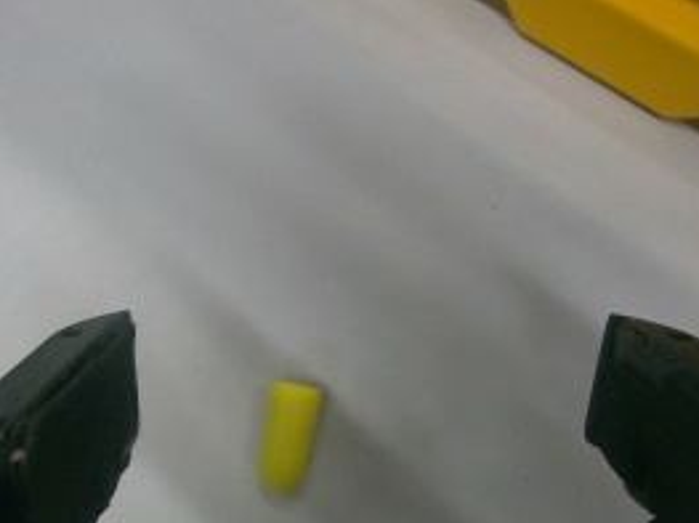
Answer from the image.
Is the yellow earplug to the left or right of the yellow organizer at (x=687, y=57) in the image?
Left.
If the robot picked up the yellow organizer at (x=687, y=57) and carried it over to the yellow earplug, would it move up or down in the image?
Down.
